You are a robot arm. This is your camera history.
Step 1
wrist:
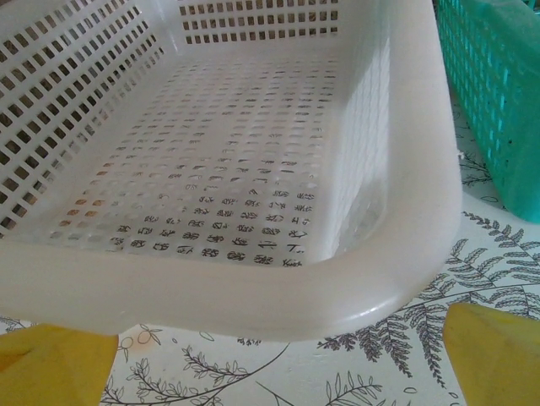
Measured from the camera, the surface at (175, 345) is 162 mm away.
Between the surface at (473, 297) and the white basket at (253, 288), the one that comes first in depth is the white basket at (253, 288).
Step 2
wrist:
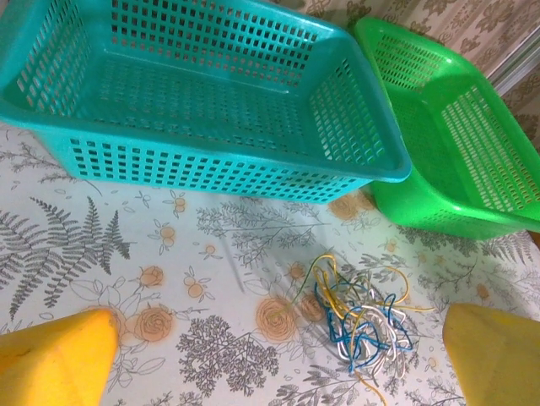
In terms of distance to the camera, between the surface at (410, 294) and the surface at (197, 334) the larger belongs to the surface at (410, 294).
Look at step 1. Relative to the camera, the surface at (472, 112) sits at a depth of 213 mm.
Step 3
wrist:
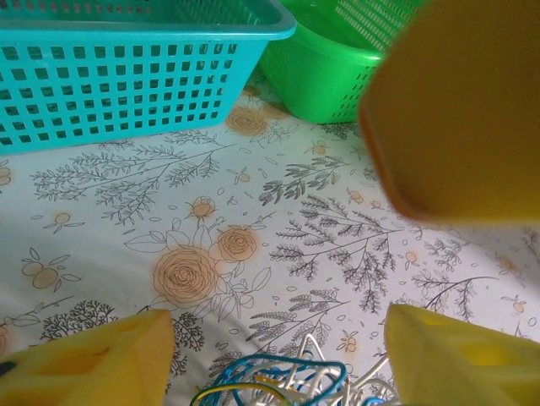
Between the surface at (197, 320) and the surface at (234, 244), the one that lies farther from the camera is the surface at (234, 244).
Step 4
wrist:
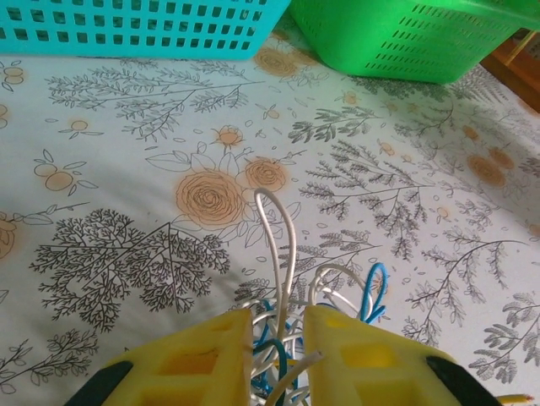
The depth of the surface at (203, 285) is 158 mm.
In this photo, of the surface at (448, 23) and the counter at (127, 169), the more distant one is the surface at (448, 23).
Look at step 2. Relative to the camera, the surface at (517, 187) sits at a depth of 468 mm.
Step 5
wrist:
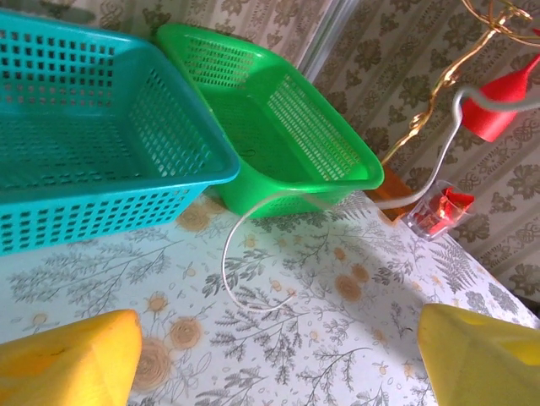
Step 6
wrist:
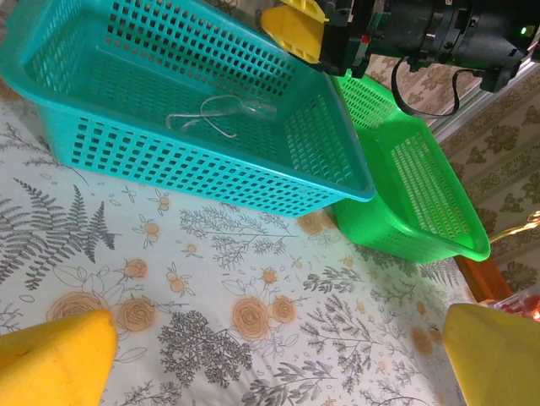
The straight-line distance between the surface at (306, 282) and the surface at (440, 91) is 636 mm.
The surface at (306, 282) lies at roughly 383 mm from the camera.
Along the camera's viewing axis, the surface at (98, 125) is 242 mm out.
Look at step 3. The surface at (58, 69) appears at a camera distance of 186 mm.
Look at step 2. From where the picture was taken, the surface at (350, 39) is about 433 mm away.
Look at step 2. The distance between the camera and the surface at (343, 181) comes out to 328 mm.
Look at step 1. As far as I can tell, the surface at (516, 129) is 158 mm from the camera.
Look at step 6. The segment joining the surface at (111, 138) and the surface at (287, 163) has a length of 268 mm.
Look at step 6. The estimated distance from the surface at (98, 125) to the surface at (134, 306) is 144 mm.
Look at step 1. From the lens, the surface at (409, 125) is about 88 mm away.
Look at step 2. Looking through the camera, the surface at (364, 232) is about 398 mm away.
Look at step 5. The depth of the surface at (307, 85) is 600 mm.
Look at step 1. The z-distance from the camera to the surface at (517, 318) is 79 mm.
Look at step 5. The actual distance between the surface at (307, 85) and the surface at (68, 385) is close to 600 mm.
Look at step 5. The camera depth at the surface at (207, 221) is 401 mm.
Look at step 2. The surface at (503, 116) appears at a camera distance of 516 mm.
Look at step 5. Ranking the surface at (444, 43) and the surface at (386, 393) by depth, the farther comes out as the surface at (444, 43).
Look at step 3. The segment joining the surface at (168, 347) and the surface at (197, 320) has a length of 108 mm.
